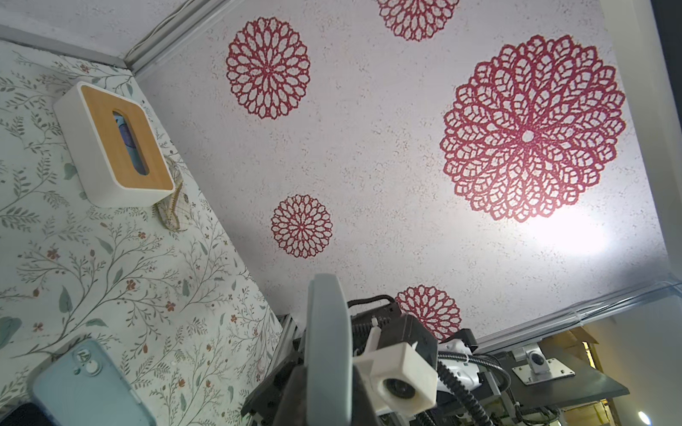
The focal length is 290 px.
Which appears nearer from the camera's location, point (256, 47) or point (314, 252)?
point (256, 47)

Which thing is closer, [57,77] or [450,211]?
[57,77]

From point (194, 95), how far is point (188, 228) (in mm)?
332

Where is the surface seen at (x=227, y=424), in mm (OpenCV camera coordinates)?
(-200, 349, 488)

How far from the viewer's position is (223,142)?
2.431ft

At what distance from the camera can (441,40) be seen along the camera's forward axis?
0.649 m

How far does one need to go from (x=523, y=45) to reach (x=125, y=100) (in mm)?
805

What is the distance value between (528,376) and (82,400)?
0.945 m

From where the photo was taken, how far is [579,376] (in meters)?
0.727

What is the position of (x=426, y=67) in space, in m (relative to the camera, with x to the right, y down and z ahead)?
(0.190, -0.308, 0.665)

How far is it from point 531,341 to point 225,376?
78.1 centimetres

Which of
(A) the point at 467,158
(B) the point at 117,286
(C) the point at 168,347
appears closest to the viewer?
(B) the point at 117,286

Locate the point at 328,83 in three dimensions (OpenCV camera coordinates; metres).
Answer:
(-0.034, -0.290, 0.687)

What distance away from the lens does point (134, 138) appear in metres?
0.488

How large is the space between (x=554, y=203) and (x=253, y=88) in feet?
2.563

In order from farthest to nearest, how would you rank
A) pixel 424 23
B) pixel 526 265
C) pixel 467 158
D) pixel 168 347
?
1. pixel 526 265
2. pixel 467 158
3. pixel 424 23
4. pixel 168 347

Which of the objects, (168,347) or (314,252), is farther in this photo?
(314,252)

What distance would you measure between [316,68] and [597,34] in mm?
589

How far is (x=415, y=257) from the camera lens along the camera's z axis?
787 mm

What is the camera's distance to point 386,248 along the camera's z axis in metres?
0.786

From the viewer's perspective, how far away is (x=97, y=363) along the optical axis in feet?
1.130

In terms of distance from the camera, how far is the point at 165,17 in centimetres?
63.8

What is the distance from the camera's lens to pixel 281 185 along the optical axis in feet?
2.495
